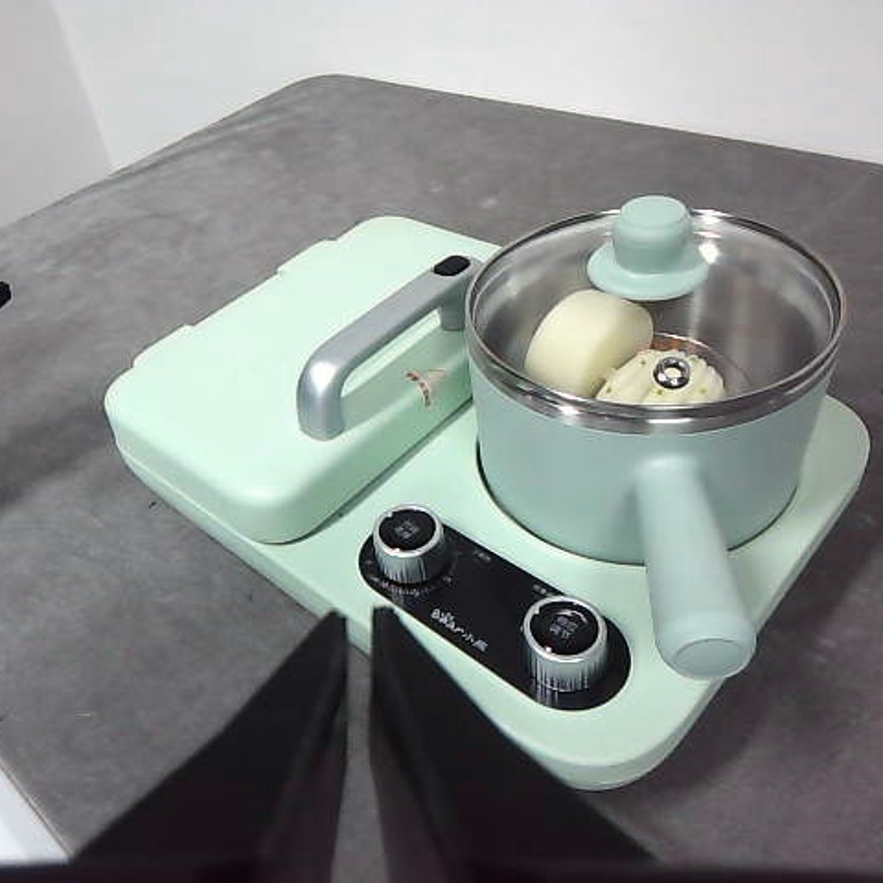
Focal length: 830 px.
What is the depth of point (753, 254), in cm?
38.2
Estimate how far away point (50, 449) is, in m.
0.59
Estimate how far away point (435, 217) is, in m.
0.75
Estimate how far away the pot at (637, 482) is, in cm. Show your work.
Physical size: about 14.6 cm
Edge pixels: (471, 378), (798, 470)
Size in pixels = sqrt((798 - 471)^2 + (470 - 378)^2) = 340 px
Distance = focal length * physical size / size in pixels = 830 * 14.6 / 340 = 35.6 cm
